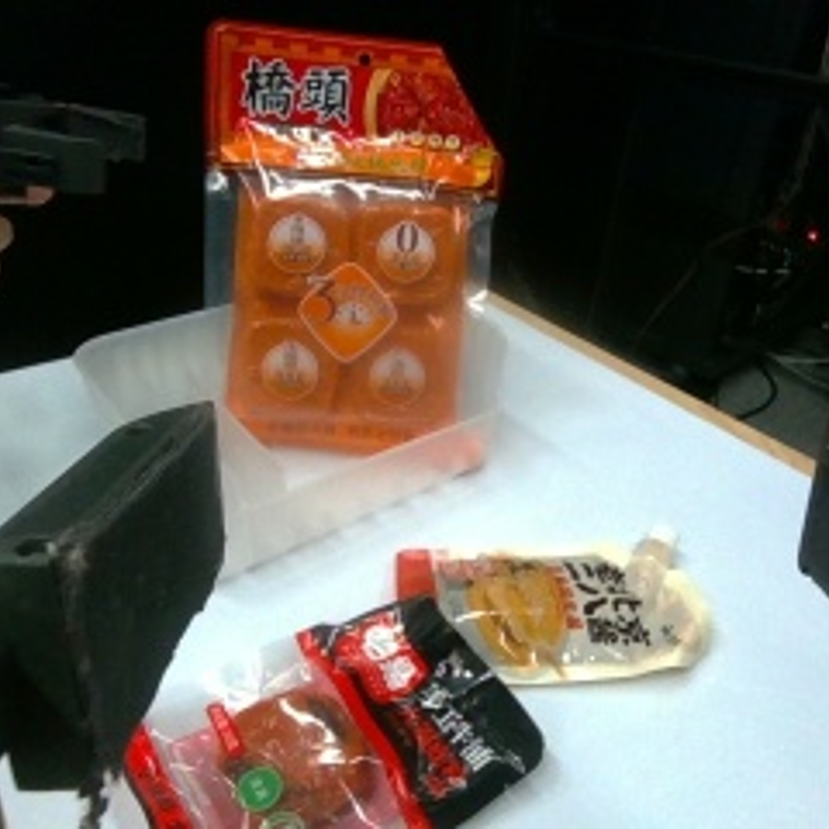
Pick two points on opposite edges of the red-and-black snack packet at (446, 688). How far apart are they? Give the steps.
Real span ≈ 5.6 cm
Edges: (377, 730), (486, 664)
Span in the image = √((486 - 377)² + (730 - 664)²) = 127 px
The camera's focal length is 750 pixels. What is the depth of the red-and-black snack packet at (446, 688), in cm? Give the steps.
Distance from the camera = focal length · real span / span in the image = 750 · 5.6 / 127 = 33.1 cm
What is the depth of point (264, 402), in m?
0.482
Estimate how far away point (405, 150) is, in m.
0.472
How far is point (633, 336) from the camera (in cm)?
177.8
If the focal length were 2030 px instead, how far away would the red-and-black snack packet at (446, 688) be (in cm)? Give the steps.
Distance from the camera = focal length · real span / span in the image = 2030 · 5.6 / 127 = 89.5 cm
